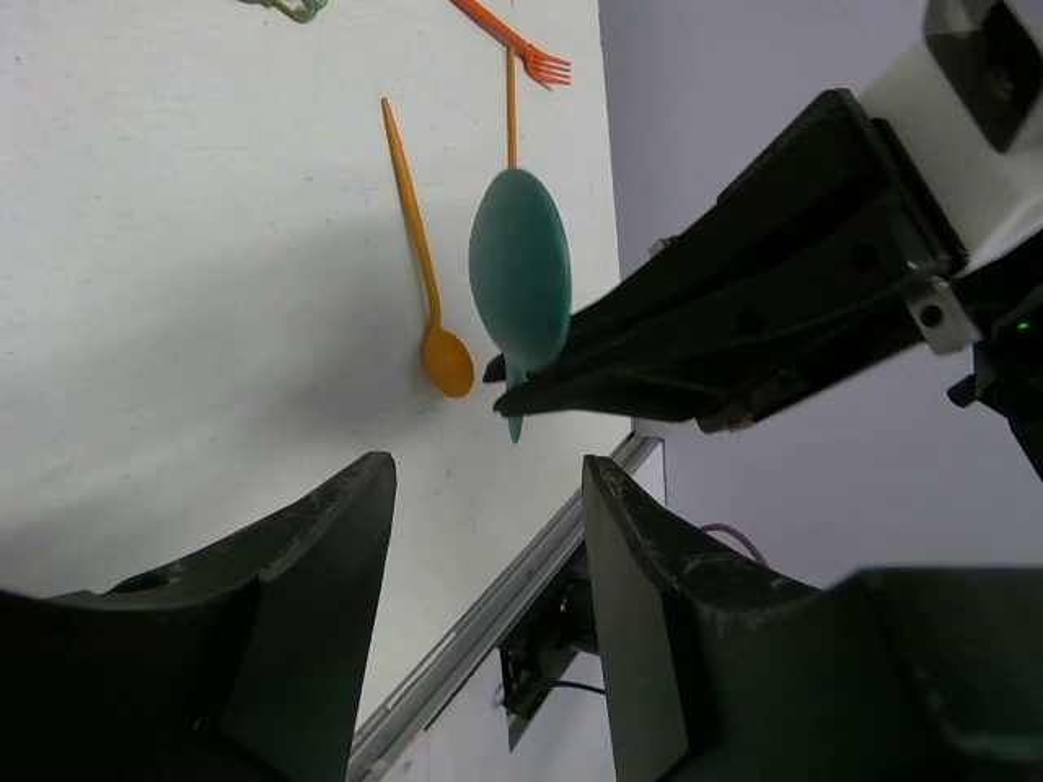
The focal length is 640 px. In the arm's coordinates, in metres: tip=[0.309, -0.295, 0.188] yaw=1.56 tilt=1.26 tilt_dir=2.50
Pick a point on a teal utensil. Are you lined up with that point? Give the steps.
Teal utensil: at (519, 248)
Spot straight below the gripper: (89, 439)
Error right in the image ≈ -0.011 m (measured in the arm's xy plane; from this camera angle, the point appears right of the landing spot)
Error up in the image ≈ 0.048 m
Image right, in the arm's axes = (cos(yaw), sin(yaw)) = (cos(1.56), sin(1.56)) = (0.011, 1.000)
Image up, in the arm's axes = (-sin(yaw), cos(yaw)) = (-1.000, 0.011)
Move = error right × image right + error up × image up = -0.011 × (0.011, 1.000) + 0.048 × (-1.000, 0.011) = (-0.048, -0.010) m
New position = tip + move = (0.309, -0.295) + (-0.048, -0.010) = (0.261, -0.305) m
Distance to move = √((-0.048)² + (-0.010)²) = 0.049 m
Lined up (within 0.02 m)? 0.049 ≥ 0.02, so no
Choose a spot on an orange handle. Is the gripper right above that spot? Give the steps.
Orange handle: at (497, 25)
Spot straight below the gripper: (89, 439)
Error right in the image ≈ 0.245 m
Error up in the image ≈ 0.266 m
Image right, in the arm's axes = (cos(yaw), sin(yaw)) = (cos(1.56), sin(1.56)) = (0.011, 1.000)
Image up, in the arm's axes = (-sin(yaw), cos(yaw)) = (-1.000, 0.011)
Move = error right × image right + error up × image up = 0.245 × (0.011, 1.000) + 0.266 × (-1.000, 0.011) = (-0.263, 0.248) m
New position = tip + move = (0.309, -0.295) + (-0.263, 0.248) = (0.046, -0.047) m
Distance to move = √((-0.263)² + 0.248²) = 0.361 m
Lined up (within 0.02 m)? 0.361 ≥ 0.02, so no
